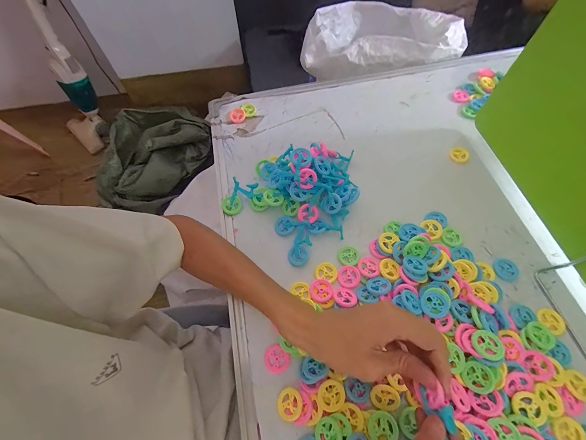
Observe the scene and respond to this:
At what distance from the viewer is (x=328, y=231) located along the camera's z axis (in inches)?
15.01

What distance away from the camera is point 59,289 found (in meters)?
0.219

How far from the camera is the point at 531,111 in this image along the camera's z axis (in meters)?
0.376

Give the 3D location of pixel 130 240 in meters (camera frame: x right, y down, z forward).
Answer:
(-0.162, 0.021, 0.267)

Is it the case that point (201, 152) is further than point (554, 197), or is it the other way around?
point (201, 152)

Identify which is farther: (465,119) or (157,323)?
(465,119)

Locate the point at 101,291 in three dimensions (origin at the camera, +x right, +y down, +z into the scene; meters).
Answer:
(-0.182, 0.068, 0.253)

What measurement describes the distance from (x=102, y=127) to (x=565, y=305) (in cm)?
170.0

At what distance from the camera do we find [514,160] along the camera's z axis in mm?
404

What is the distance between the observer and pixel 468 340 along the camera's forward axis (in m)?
0.293

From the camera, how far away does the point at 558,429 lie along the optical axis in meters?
0.273

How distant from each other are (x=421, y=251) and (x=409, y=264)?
0.097 feet

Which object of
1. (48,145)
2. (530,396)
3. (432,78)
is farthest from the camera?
(48,145)

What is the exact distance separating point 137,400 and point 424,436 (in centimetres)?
27.5

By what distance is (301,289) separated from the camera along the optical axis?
0.350 metres

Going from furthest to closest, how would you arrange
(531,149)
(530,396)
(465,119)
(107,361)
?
(465,119) → (531,149) → (530,396) → (107,361)

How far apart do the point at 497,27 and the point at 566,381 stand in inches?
36.81

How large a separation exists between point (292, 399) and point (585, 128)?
1.638 feet

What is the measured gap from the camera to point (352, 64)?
0.610 m

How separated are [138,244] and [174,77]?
1.115 m

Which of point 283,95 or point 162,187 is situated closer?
point 283,95

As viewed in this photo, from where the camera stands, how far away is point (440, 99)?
51.9 cm

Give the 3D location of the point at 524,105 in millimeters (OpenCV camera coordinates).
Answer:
(328, -162, 378)
